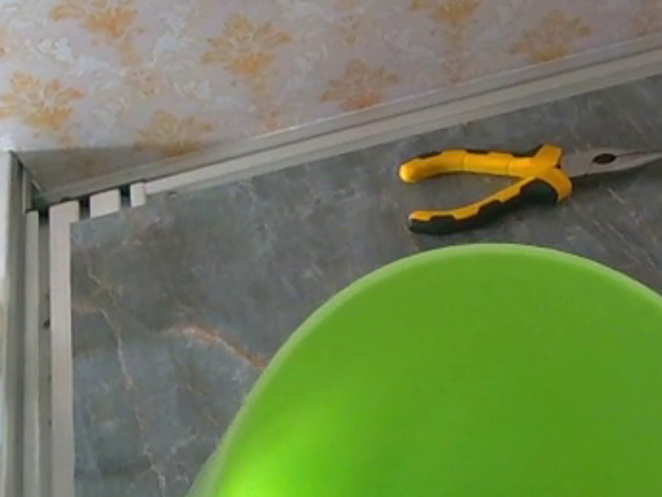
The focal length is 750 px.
The z-distance from the camera to point (323, 244) is 45.6 cm.
From the camera's viewpoint, the closer of point (618, 83) and point (56, 484) is point (56, 484).
Looking at point (630, 419) and point (440, 219), the camera sits closer to point (630, 419).
